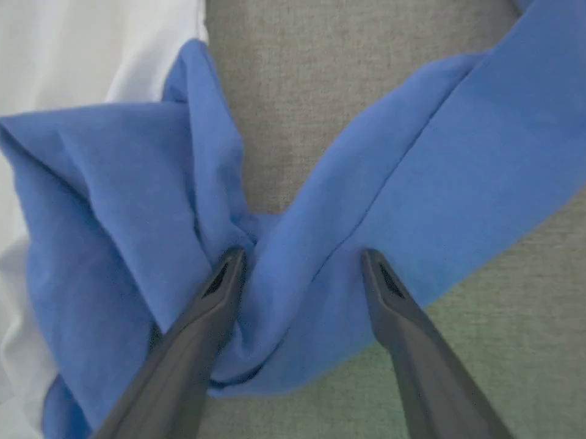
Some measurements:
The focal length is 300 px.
What's the depth to point 513,163? Tell me briefly. The camera's distance to point 513,163 comes out to 9.3 centimeters.
What's the depth to point 522,300? Tell me briefly. The camera's distance to point 522,300 comes out to 10.3 centimeters.
What's the depth to point 505,333? Tell me briefly. The camera's distance to point 505,333 comes out to 10.2 centimeters.
What's the depth to point 234,32? Tell me briefly. The camera's distance to point 234,32 comes out to 14.4 centimeters.
What's the depth to point 525,211? Tell me briefly. The camera's distance to point 525,211 comes out to 9.8 centimeters.
What's the depth to point 491,39? Tell me briefly. The camera's distance to point 491,39 comes out to 11.7 centimeters.
Next, the distance between point 491,39 and point 505,333. Tell me briefly. The distance from point 491,39 to point 505,333 is 11.5 centimeters.
